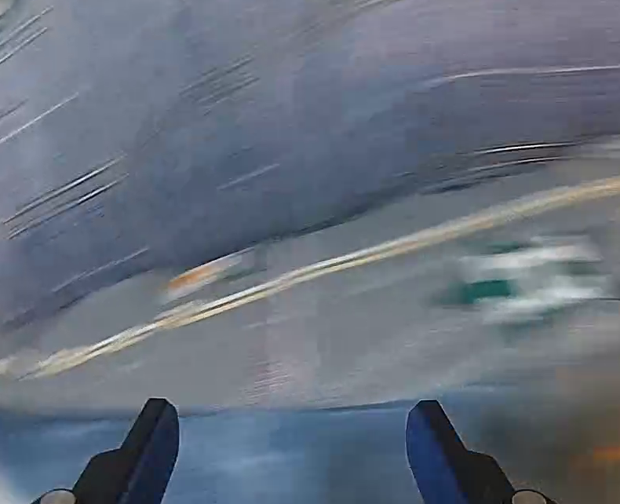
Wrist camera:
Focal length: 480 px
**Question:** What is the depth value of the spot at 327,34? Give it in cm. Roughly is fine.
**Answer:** about 32 cm

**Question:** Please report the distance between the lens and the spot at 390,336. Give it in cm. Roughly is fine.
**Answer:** about 24 cm

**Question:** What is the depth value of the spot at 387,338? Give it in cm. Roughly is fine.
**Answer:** about 24 cm

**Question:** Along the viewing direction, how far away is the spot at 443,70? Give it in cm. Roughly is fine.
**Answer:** about 32 cm

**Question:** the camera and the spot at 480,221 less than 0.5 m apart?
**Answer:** yes

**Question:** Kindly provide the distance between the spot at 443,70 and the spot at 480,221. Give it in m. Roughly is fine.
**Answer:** about 0.11 m

